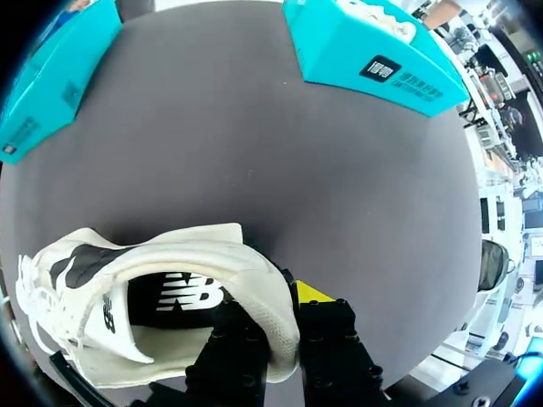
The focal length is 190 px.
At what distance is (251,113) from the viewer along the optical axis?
9.10 inches

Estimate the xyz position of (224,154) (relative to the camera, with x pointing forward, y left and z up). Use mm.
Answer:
(219, 57, 58)

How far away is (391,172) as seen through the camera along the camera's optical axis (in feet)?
0.874

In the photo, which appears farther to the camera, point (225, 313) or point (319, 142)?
point (319, 142)

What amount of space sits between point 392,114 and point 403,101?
2.00 inches

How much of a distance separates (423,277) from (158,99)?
54.0 centimetres

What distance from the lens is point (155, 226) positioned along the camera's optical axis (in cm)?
19.3

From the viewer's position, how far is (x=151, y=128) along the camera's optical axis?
20.4 cm

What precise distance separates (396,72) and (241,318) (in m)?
0.357

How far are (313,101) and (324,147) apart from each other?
0.076 m

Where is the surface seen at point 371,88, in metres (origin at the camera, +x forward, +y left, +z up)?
(0.256, -0.169, 0.203)

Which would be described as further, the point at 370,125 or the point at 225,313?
the point at 370,125

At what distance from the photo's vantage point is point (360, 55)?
0.598 feet

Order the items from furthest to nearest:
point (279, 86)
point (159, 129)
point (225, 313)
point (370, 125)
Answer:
1. point (370, 125)
2. point (279, 86)
3. point (159, 129)
4. point (225, 313)

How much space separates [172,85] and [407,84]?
1.252ft

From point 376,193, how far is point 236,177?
0.199 meters

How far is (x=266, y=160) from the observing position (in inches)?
8.95

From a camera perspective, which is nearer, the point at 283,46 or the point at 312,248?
the point at 312,248

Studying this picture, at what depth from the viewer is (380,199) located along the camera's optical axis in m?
0.255

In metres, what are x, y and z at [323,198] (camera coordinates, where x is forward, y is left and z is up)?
(0.236, -0.065, 0.007)

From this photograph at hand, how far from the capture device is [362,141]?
0.260 metres

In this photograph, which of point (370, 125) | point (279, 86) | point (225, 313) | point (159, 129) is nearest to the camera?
point (225, 313)

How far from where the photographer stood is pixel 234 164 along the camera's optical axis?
22.0cm
